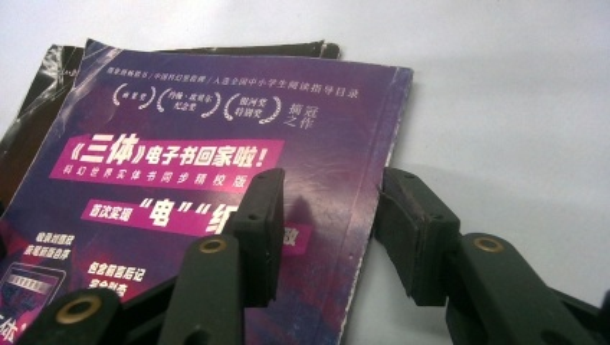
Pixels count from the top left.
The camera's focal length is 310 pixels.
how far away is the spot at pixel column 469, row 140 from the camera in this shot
11.2 cm.
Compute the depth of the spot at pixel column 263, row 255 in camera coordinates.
7.0 cm.
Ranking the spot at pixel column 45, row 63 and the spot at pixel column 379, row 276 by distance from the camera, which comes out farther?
The spot at pixel column 45, row 63.
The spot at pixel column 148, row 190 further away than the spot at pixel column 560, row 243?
Yes.
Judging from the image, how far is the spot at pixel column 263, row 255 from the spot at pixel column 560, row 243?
8.7 cm.
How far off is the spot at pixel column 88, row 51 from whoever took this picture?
19.4 cm.
